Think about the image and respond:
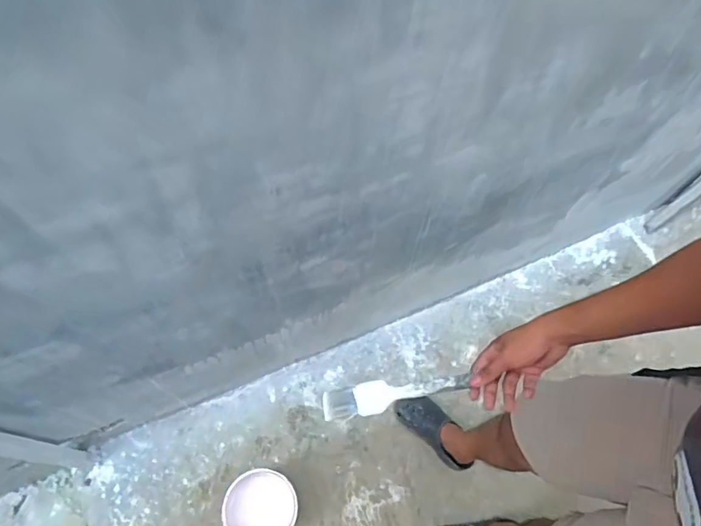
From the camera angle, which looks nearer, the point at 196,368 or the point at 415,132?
the point at 415,132

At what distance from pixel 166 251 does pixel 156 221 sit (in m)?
0.071

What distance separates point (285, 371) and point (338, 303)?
1.118 feet

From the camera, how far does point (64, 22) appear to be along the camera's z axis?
0.370m

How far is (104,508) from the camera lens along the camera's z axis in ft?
3.863

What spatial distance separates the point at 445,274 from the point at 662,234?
92.5 cm

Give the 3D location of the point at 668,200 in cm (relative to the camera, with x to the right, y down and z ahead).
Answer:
(108.0, -21.2, 164.7)

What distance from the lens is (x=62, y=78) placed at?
1.333 ft

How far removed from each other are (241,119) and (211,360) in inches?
27.20

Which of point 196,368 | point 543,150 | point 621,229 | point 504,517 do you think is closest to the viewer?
point 543,150

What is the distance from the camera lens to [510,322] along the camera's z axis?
1493 mm

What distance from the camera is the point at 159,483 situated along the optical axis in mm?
1199

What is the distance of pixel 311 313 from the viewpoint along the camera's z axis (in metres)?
1.123

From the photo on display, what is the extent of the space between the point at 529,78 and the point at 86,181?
2.016 ft

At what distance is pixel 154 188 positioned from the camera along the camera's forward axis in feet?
1.852

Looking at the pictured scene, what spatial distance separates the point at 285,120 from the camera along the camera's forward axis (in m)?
0.570

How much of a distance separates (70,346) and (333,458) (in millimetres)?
759

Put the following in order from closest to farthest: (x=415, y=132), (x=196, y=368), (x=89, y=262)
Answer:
(x=89, y=262) < (x=415, y=132) < (x=196, y=368)

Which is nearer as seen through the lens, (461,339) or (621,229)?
(461,339)

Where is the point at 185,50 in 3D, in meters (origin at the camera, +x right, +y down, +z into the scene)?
(-0.148, -0.190, 0.434)

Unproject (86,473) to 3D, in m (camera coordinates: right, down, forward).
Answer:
(-0.671, 0.535, 1.234)

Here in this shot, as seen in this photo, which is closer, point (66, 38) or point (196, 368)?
point (66, 38)

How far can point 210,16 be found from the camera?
16.59 inches
